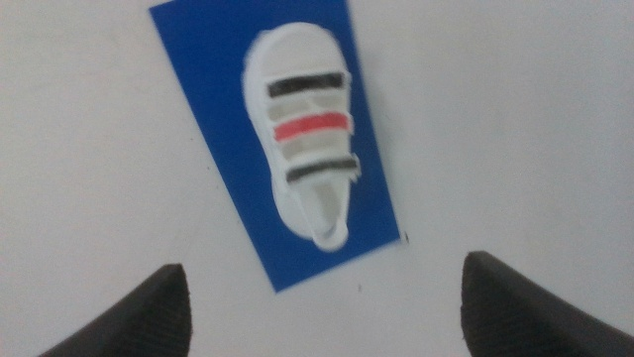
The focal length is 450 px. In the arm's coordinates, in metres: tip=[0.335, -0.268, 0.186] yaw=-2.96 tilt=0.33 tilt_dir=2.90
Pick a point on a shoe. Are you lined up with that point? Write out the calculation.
Shoe: at (304, 139)
Spot straight below the gripper: (237, 106)
Offset right in the image ≈ 0.026 m
Offset up in the image ≈ -0.004 m
Image right, in the arm's axes = (cos(yaw), sin(yaw)) = (cos(-2.96), sin(-2.96)) = (-0.984, -0.181)
Image up, in the arm's axes = (-sin(yaw), cos(yaw)) = (0.181, -0.984)
Move = offset right * image right + offset up * image up = 0.026 * (-0.984, -0.181) + (-0.004) * (0.181, -0.984) = (-0.026, -0.001) m
New position = tip + move = (0.335, -0.268) + (-0.026, -0.001) = (0.309, -0.269) m
Distance to move = sqrt((-0.026)^2 + (-0.001)^2) = 0.026 m
Lined up (within 0.02 m)? 0.026 >= 0.02, so no
